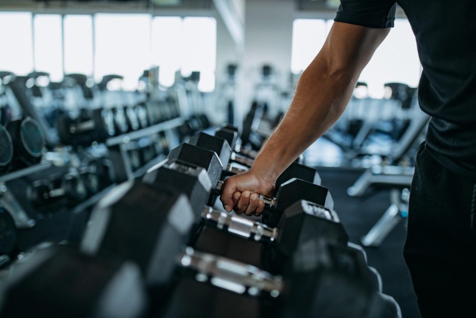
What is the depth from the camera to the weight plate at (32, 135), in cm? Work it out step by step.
Edges: (23, 119), (41, 156)
True size parallel to the image plane: about 19.7 cm
Size in the image = sqrt((41 - 23)^2 + (156 - 119)^2) = 41 px
Focal length: about 360 px
Depth = focal length * true size / size in the image = 360 * 19.7 / 41 = 173.0 cm
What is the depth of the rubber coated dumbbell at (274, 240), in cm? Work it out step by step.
Edges: (142, 179), (346, 244)
True size parallel to the image plane: about 32.3 cm
Size in the image = sqrt((346 - 142)^2 + (244 - 179)^2) = 214 px
Depth = focal length * true size / size in the image = 360 * 32.3 / 214 = 54.3 cm
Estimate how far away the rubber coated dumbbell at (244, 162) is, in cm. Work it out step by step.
Edges: (189, 139), (320, 184)
True size parallel to the image plane: about 35.2 cm
Size in the image = sqrt((320 - 189)^2 + (184 - 139)^2) = 139 px
Depth = focal length * true size / size in the image = 360 * 35.2 / 139 = 91.2 cm
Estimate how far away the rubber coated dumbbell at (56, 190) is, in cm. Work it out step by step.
Edges: (28, 198), (85, 185)
True size parallel to the image plane: about 37.1 cm
Size in the image = sqrt((85 - 28)^2 + (198 - 185)^2) = 58 px
Depth = focal length * true size / size in the image = 360 * 37.1 / 58 = 230.3 cm
